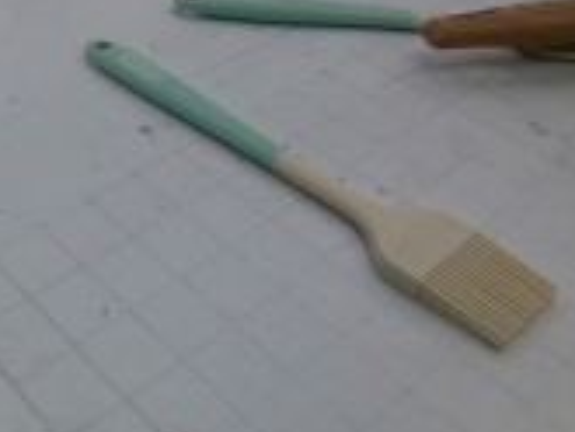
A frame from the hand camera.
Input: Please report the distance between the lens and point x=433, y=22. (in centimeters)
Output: Point x=433, y=22 sits 31.9 cm from the camera.
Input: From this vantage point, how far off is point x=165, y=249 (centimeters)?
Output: Looking through the camera, point x=165, y=249 is about 23.6 cm away.
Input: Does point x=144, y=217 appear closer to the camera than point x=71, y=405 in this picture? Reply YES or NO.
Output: NO
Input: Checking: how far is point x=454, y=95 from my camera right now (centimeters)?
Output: The estimated depth of point x=454, y=95 from the camera is 31.3 cm.
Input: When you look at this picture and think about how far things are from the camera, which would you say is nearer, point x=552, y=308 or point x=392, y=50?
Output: When point x=552, y=308 and point x=392, y=50 are compared by distance to the camera, the closer is point x=552, y=308.
